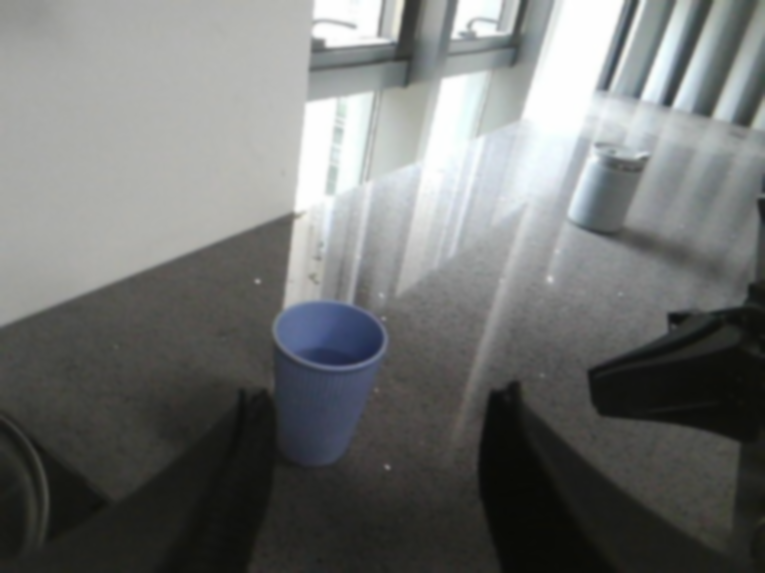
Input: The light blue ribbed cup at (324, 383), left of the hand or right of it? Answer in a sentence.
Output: For the light blue ribbed cup at (324, 383), it's left.
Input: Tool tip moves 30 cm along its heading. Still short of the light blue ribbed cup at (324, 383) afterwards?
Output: no
